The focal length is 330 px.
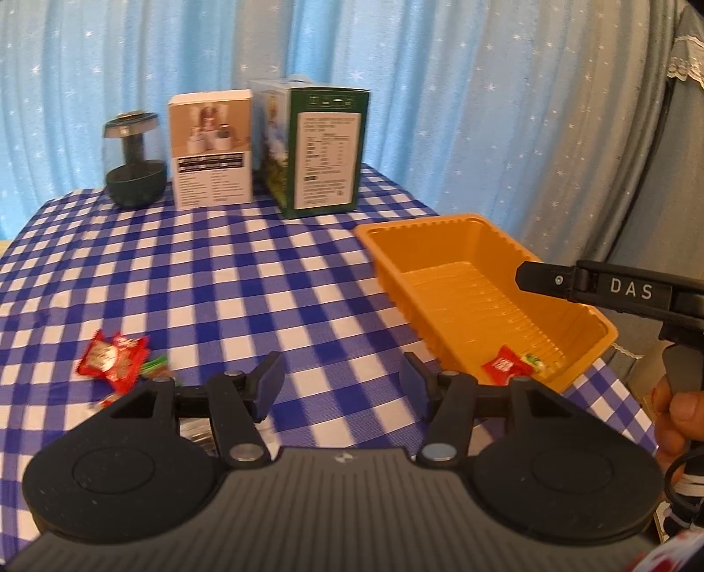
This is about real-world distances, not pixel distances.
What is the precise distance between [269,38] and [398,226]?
1.650 ft

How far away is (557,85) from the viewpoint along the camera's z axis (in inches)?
27.62

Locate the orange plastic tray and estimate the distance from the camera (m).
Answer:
(457, 246), 0.447 m

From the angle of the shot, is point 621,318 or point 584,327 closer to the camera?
point 584,327

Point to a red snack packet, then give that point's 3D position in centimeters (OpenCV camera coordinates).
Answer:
(499,365), at (14.8, 8.3, 27.9)

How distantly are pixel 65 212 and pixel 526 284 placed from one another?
0.735 meters

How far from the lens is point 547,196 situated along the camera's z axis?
97.4cm

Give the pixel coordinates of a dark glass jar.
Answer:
(134, 162)

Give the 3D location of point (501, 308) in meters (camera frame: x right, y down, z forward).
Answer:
(0.204, 0.038, 0.387)

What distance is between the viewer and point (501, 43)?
611 mm

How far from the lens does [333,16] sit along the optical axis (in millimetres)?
577

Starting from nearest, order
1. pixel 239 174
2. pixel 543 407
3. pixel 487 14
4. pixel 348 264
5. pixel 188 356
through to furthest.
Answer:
pixel 543 407 → pixel 188 356 → pixel 348 264 → pixel 239 174 → pixel 487 14

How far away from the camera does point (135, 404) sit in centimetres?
7.4

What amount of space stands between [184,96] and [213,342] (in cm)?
40.7

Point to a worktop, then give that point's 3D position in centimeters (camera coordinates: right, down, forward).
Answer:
[221,272], at (-14.7, -0.8, 38.0)

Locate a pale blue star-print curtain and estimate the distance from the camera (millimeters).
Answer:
(441, 89), 707 millimeters

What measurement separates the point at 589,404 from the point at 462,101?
758mm

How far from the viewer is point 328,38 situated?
618mm

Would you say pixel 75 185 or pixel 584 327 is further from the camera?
pixel 75 185

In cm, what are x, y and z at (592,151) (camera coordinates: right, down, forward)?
(84.7, -42.9, 81.3)

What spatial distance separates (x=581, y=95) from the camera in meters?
0.732

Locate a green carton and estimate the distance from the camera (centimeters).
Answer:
[316, 149], 44.8 centimeters

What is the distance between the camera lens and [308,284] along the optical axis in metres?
0.384
